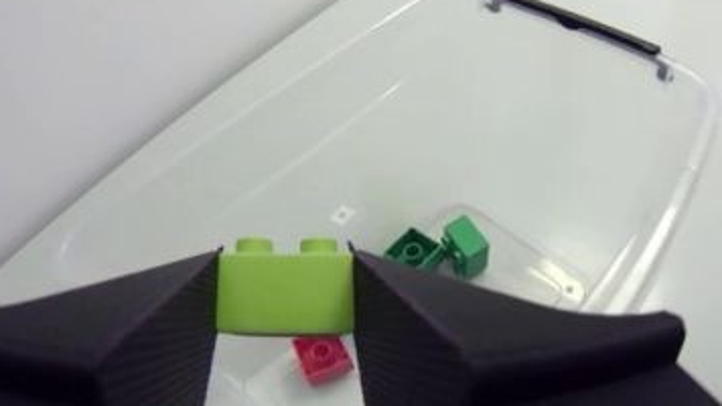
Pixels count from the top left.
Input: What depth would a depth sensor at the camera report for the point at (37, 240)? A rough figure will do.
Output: The point at (37, 240) appears at a camera distance of 421 mm.
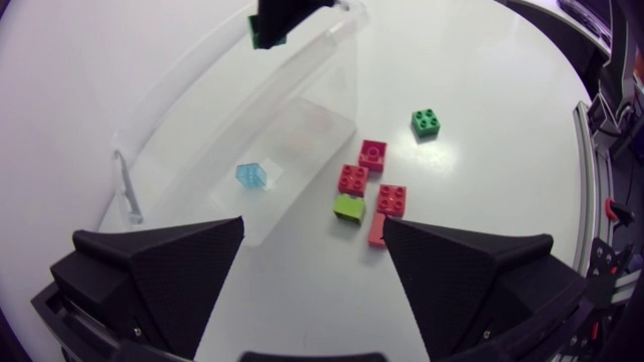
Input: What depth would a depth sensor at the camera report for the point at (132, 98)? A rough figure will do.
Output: The point at (132, 98) appears at a camera distance of 410 mm.
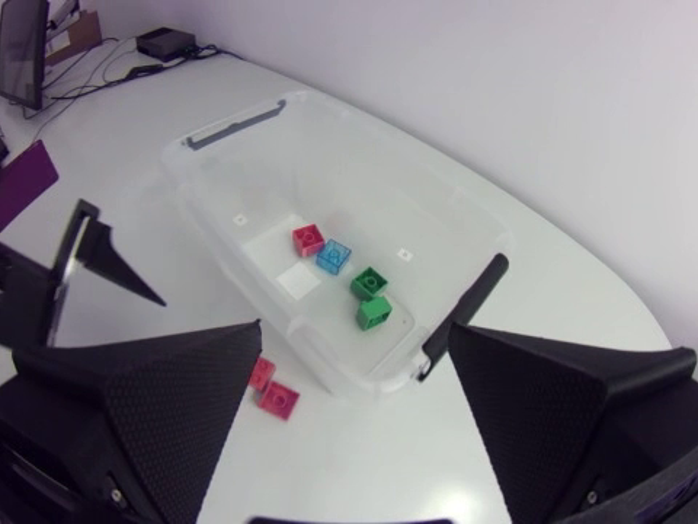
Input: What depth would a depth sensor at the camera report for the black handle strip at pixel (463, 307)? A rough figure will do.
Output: The black handle strip at pixel (463, 307) appears at a camera distance of 198 mm.
